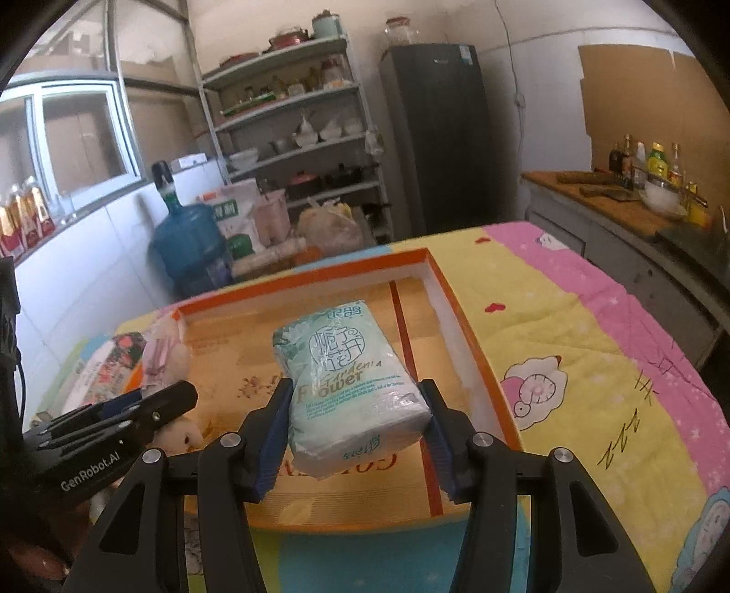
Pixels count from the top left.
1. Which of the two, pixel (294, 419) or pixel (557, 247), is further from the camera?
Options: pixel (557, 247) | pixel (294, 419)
pixel (557, 247)
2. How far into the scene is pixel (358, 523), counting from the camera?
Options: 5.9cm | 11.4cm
11.4cm
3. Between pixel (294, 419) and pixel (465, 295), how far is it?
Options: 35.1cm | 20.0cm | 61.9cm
20.0cm
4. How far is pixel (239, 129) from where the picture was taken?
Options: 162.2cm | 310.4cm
162.2cm
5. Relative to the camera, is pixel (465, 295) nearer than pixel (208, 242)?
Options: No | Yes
Yes
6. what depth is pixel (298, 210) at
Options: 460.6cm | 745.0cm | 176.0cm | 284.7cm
176.0cm
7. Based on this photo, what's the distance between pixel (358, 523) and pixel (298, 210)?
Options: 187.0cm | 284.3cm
187.0cm
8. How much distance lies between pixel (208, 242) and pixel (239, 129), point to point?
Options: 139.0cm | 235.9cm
139.0cm
